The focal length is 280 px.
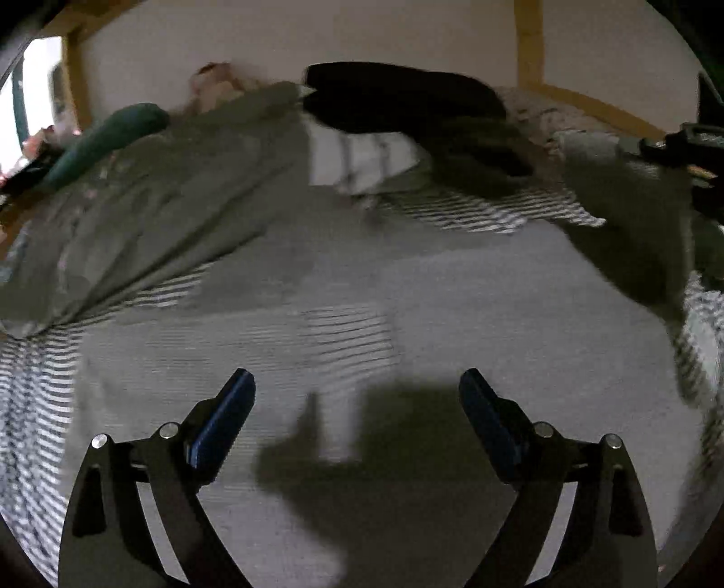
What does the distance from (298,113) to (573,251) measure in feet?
1.565

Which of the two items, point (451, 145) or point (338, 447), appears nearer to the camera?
point (338, 447)

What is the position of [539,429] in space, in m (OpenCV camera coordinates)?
(0.054, 0.039, 0.065)

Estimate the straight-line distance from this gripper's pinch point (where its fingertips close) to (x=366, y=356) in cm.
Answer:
4.5

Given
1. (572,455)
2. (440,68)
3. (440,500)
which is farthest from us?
(440,68)

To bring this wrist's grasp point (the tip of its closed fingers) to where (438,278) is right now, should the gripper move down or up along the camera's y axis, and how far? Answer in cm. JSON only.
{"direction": "up", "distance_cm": 5.3}

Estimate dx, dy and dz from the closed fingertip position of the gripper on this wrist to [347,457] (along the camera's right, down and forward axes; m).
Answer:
(-0.007, 0.051, 0.007)

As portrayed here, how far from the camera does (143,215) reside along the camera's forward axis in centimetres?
28.4

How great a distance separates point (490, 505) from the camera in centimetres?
11.2

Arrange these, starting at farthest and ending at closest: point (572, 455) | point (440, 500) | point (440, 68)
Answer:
point (440, 68) → point (440, 500) → point (572, 455)

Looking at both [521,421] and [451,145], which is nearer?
[521,421]

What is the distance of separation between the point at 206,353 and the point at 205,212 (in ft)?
0.684

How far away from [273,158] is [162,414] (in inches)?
12.49

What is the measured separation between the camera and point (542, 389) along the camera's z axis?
0.149m

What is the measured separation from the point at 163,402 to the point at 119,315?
10.8 cm

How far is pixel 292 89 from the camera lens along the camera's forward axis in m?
0.581

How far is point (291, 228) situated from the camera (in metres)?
0.254

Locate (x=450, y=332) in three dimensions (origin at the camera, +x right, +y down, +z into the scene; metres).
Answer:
(0.062, 0.021, 0.182)

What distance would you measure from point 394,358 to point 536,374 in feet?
0.327

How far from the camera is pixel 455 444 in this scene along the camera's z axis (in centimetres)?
13.7

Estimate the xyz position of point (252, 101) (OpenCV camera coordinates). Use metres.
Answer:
(-0.270, -0.506, 0.534)

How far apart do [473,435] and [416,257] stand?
14.6cm

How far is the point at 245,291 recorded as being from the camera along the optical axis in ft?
0.739

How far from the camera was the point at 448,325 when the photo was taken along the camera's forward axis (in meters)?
0.185

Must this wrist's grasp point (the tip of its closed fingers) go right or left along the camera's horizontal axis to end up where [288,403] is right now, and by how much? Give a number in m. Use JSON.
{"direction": "left", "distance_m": 0.043}

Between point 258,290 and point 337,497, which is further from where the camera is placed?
point 258,290

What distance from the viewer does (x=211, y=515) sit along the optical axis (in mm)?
110
